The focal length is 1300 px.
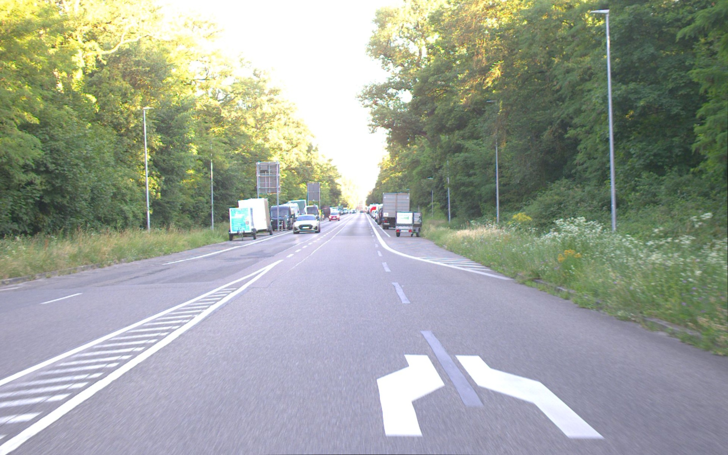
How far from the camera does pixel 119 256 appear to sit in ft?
151

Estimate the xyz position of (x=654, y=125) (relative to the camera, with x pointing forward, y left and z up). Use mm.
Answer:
(52031, -11725, 3865)

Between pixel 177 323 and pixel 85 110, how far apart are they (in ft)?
162

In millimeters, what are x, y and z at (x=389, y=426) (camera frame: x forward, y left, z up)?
(9630, -204, -1498)

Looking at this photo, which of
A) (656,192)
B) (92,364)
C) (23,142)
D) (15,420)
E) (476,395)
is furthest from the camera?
(23,142)

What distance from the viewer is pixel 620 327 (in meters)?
18.6

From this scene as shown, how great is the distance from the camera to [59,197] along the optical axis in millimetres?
55555

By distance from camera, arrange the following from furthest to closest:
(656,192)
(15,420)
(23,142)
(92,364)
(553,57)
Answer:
(553,57) > (23,142) > (656,192) > (92,364) > (15,420)

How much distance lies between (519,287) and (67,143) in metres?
32.8

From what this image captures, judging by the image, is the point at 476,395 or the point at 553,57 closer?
the point at 476,395

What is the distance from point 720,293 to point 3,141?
3981cm

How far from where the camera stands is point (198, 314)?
2038 cm

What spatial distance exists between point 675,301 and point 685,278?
1.60 feet

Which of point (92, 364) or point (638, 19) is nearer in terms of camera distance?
point (92, 364)

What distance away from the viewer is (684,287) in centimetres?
1772

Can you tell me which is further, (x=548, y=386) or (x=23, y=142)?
(x=23, y=142)

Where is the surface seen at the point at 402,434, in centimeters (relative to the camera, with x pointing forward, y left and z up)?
(931, -30, -151)

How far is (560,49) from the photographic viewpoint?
235ft

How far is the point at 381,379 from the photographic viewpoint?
12311mm

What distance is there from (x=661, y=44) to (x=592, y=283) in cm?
2671

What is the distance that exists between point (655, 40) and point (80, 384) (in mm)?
41801

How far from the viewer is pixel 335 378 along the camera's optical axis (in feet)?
40.9

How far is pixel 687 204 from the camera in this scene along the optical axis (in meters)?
41.4
